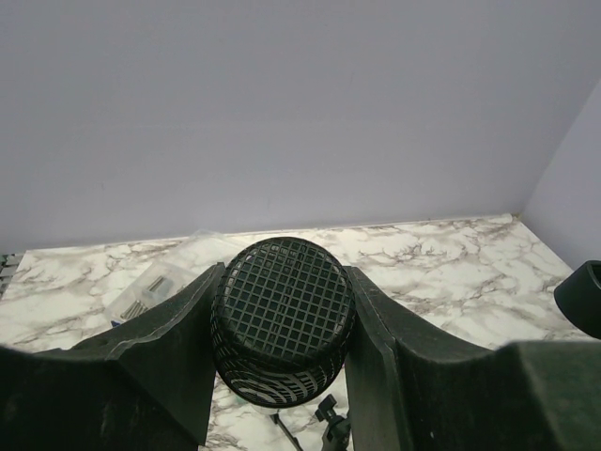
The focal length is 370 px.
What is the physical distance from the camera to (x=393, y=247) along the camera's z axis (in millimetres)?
800

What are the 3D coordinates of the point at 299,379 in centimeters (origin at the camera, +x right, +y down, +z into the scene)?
(-0.1, 4.1, 10.2)

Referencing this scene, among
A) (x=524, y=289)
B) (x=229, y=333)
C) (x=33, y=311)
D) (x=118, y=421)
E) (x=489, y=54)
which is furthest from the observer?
(x=524, y=289)

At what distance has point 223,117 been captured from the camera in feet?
2.058

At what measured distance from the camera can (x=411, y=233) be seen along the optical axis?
843 millimetres

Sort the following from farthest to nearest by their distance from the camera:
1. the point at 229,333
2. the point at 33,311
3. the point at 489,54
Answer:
the point at 489,54
the point at 33,311
the point at 229,333

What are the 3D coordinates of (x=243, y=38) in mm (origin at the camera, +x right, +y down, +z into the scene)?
(-90, -291, 557)

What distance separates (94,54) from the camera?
0.525m

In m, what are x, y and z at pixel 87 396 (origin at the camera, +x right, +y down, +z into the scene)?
(-0.029, 0.023, 0.049)

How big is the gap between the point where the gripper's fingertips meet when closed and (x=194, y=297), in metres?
0.049

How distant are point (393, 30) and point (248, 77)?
251 mm

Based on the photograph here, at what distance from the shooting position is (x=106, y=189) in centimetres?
66.2

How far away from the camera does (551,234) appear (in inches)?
34.97

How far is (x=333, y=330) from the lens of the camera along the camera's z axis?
0.338 ft

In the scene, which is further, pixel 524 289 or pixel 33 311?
pixel 524 289

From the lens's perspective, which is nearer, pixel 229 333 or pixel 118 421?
pixel 118 421

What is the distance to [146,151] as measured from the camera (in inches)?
24.98

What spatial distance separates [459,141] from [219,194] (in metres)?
0.511

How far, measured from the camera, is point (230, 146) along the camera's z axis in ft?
2.177

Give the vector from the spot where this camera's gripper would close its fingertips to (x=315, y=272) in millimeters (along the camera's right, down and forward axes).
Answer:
(10, -6, -37)

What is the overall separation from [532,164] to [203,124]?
75.4 cm

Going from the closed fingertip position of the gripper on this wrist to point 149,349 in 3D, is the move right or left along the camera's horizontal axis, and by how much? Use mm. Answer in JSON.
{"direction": "left", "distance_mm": 24}

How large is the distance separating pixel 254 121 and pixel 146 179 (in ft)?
0.736

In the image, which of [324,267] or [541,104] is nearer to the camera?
[324,267]

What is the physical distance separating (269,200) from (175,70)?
0.299 meters

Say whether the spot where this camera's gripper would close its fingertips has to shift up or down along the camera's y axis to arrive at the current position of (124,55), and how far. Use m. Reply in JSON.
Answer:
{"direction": "up", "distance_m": 0.275}

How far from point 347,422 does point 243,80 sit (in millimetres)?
514
